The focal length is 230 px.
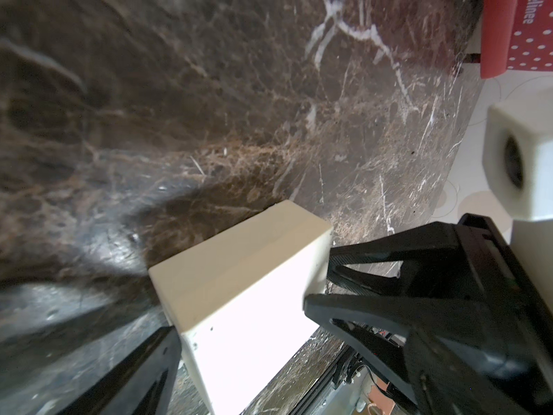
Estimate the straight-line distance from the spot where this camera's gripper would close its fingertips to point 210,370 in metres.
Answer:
0.03

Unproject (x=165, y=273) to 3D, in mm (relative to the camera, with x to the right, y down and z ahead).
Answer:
(-44, 25, 95)

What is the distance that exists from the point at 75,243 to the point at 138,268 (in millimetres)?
23

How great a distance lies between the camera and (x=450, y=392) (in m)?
0.07

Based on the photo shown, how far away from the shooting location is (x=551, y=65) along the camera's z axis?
26.8cm

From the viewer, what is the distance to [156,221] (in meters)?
0.09

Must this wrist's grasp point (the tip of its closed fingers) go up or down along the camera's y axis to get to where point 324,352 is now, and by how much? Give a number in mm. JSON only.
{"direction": "down", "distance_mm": 137}

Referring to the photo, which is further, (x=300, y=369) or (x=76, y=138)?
(x=300, y=369)

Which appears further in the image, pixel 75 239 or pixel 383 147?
pixel 383 147

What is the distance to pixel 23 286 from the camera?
7.4 cm

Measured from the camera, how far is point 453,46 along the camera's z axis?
0.25 m

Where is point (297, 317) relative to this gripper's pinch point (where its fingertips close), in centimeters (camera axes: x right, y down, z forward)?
(0.6, 0.6, 3.2)

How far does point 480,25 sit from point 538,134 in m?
0.36

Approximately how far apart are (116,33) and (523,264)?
0.19 meters

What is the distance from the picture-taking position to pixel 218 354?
9.1 centimetres

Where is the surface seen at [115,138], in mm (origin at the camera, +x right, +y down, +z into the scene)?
(-50, -20, 76)

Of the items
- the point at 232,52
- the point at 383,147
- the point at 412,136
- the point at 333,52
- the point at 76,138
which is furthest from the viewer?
the point at 412,136

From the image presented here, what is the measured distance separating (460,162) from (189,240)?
26.05 inches

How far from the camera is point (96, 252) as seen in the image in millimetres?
83

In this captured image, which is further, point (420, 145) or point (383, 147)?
point (420, 145)

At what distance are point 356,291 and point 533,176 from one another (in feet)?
0.36

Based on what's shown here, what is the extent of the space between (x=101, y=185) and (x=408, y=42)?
224mm

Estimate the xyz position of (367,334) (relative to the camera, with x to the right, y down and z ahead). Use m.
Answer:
(0.051, 0.066, 0.126)

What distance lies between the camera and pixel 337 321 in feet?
0.41

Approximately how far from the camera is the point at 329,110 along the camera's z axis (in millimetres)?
142

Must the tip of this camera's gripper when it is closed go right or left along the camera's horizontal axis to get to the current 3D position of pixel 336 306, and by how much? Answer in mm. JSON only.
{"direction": "right", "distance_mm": 25}

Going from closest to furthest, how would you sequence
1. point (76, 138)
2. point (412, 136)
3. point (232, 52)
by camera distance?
point (76, 138), point (232, 52), point (412, 136)
